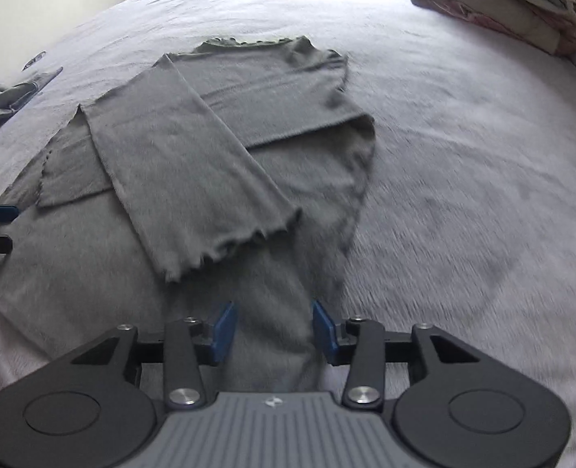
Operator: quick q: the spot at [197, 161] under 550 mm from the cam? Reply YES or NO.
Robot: YES
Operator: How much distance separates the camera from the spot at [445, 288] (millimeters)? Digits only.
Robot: 167
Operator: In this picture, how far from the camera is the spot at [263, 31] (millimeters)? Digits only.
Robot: 454
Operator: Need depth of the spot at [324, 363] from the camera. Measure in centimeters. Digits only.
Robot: 14.7
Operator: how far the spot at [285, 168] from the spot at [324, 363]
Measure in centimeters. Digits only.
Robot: 14.3
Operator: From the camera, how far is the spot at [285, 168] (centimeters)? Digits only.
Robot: 22.6
